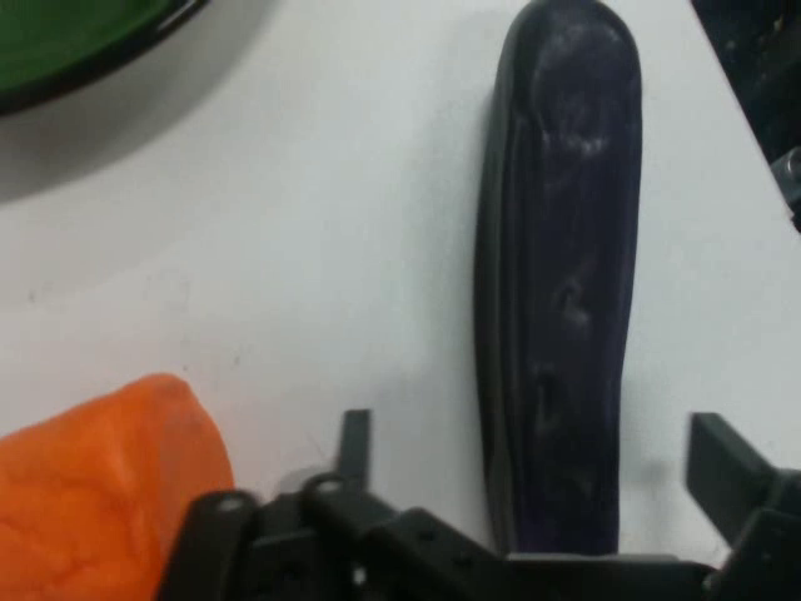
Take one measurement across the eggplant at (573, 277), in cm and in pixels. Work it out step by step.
True span: about 4.3 cm
Endpoints: (475, 272), (632, 281)
Apparent span = sqrt((632 - 475)^2 + (281 - 272)^2) = 157 px
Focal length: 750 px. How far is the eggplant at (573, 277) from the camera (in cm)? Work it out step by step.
Depth = focal length * true span / apparent span = 750 * 4.3 / 157 = 20.5 cm
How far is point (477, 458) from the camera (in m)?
0.217
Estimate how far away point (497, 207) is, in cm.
20.3
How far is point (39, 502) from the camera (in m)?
0.158
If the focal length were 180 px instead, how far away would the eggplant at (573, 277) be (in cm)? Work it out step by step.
Depth = focal length * true span / apparent span = 180 * 4.3 / 157 = 4.9 cm
